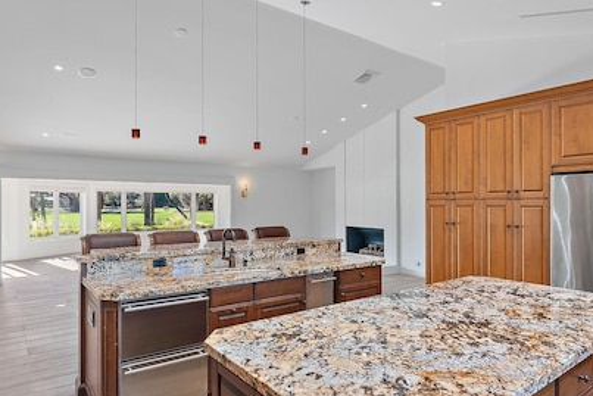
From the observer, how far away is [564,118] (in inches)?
143

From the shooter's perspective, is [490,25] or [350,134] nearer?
[490,25]

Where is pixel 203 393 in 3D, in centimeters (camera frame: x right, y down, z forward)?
(-66, 138, 290)

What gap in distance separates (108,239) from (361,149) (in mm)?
6109

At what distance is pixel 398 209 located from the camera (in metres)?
8.10

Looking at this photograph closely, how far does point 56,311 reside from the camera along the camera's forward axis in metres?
5.26

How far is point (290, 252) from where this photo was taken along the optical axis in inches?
156

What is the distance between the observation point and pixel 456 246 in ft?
14.5

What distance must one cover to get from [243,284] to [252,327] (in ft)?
4.20

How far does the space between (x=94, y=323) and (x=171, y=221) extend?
8756 millimetres

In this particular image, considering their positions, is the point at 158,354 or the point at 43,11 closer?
the point at 158,354

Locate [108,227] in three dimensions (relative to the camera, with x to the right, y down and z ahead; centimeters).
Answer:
(-499, 78, 1069)

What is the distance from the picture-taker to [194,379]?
2.85m

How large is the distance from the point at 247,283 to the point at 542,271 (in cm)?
262

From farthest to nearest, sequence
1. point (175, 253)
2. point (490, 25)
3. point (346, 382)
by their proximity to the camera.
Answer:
point (490, 25)
point (175, 253)
point (346, 382)

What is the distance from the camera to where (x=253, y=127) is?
7538mm

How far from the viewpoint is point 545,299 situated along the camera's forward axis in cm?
223

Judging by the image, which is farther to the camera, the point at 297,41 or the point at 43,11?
the point at 297,41

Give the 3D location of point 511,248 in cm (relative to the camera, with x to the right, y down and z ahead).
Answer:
(198, 46, 399)

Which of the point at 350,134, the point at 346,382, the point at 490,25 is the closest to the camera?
the point at 346,382

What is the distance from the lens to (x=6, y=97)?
535 centimetres

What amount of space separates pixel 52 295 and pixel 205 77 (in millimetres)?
4037

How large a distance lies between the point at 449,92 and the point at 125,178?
6242mm
